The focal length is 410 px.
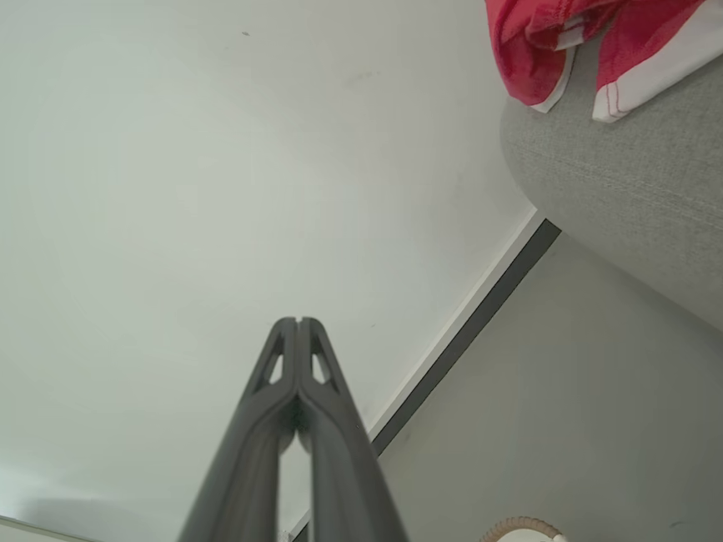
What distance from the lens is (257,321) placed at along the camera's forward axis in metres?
0.726

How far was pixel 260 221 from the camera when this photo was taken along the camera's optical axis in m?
0.650

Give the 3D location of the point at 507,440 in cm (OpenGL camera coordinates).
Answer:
(23.1, -27.2, -66.4)

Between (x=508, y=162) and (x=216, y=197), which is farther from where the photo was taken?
(x=216, y=197)

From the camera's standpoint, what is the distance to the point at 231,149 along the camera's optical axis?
598 millimetres

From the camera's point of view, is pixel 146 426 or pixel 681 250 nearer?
pixel 681 250

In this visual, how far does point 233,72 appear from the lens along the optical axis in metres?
0.558

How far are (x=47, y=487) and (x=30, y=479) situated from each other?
4.2 cm

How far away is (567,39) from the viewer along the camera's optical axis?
0.973 ft

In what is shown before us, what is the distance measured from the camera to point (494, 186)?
0.693 m

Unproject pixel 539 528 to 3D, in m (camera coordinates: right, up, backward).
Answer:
(0.174, -0.251, -0.398)

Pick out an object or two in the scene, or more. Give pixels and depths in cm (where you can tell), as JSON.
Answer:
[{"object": "seat", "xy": [705, 197], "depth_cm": 21.5}, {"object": "clothing", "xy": [563, 22]}]

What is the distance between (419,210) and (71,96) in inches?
21.23

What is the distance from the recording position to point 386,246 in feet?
2.314

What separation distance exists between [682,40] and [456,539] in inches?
27.91

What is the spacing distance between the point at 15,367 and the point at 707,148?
0.987 metres

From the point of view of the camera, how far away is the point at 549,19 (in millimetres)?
249

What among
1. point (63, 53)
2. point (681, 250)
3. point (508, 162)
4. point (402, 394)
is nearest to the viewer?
point (681, 250)
